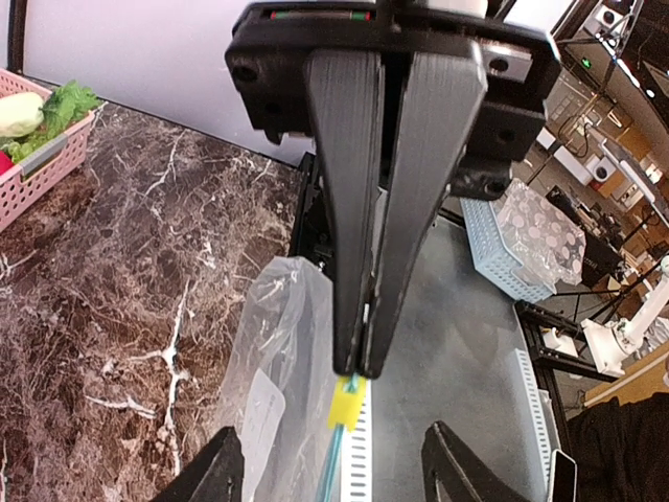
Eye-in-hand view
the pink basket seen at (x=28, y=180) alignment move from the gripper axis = 35.9 centimetres to the left, 3.6 centimetres up.
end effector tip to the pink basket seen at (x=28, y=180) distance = 44.6 centimetres.
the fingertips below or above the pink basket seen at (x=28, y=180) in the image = Below.
